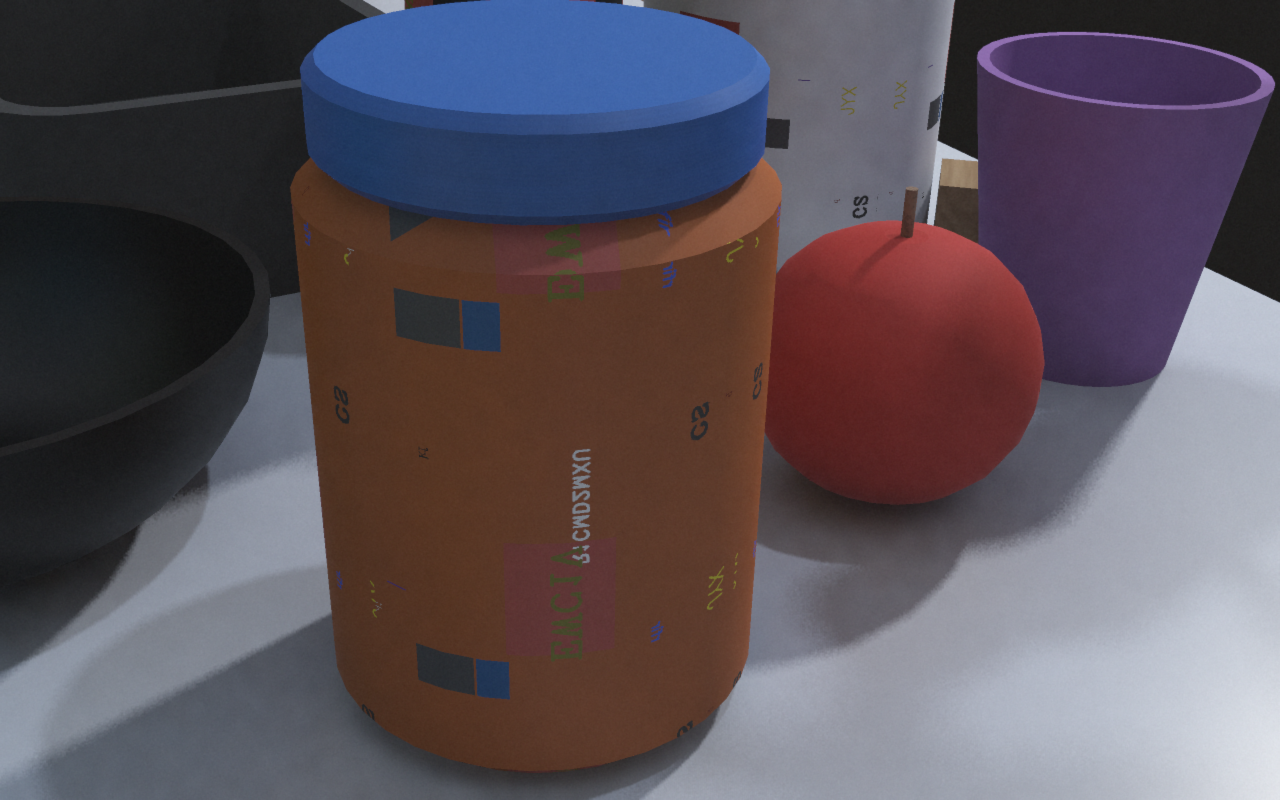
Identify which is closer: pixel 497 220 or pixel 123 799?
pixel 497 220

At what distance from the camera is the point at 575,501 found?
0.674 feet

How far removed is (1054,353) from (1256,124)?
7.1 centimetres

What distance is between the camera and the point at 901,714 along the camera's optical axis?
0.825 feet

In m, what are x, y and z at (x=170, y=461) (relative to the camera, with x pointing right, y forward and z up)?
(-0.085, 0.261, -0.011)

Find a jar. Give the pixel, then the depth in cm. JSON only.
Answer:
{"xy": [538, 369], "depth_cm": 19.5}

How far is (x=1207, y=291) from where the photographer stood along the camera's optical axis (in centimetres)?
41.9

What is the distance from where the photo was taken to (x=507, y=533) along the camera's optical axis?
0.21 meters

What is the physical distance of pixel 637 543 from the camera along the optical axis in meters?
0.21

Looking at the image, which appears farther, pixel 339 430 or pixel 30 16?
pixel 30 16

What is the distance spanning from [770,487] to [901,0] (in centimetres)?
14.7

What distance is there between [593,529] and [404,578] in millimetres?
31

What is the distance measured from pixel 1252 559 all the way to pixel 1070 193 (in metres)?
0.09

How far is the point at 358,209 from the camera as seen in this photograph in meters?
0.20

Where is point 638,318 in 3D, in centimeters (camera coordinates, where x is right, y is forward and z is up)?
(0.0, 19.5, 1.1)

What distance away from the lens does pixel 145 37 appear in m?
0.55

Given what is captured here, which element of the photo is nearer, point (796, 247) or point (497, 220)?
point (497, 220)

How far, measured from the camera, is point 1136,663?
0.871ft
